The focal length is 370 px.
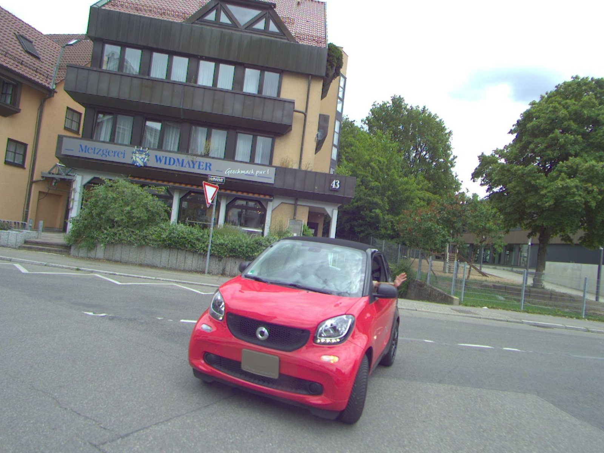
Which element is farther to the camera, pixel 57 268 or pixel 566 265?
pixel 566 265

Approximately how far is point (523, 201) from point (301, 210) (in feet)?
34.6

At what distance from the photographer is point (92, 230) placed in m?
12.5

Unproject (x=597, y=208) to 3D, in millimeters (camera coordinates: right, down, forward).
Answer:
(13440, -773, 16480)

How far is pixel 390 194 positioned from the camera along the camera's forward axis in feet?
81.4

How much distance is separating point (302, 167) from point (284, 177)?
119cm

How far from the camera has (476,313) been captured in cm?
1167

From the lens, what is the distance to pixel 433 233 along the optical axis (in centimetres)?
1576

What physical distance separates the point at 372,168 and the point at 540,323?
18.7 m

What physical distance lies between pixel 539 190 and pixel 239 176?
42.7 feet

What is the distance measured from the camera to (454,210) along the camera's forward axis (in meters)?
16.0

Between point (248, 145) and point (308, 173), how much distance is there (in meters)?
3.15

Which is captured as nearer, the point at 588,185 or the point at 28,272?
the point at 28,272

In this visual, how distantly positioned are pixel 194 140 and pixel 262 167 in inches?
138

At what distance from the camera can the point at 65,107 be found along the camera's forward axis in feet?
73.6

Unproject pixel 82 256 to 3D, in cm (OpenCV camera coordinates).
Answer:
(-706, 92, 1227)

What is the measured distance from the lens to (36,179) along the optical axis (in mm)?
21052

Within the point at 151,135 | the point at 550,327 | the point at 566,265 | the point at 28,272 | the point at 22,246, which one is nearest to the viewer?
the point at 28,272

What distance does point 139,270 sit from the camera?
37.9 feet

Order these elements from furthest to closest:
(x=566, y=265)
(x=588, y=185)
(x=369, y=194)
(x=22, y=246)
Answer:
1. (x=566, y=265)
2. (x=369, y=194)
3. (x=588, y=185)
4. (x=22, y=246)

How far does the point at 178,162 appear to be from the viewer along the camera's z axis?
51.6 ft

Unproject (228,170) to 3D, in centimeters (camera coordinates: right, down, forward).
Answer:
(-310, -229, 1590)

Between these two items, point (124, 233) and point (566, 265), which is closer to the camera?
point (124, 233)
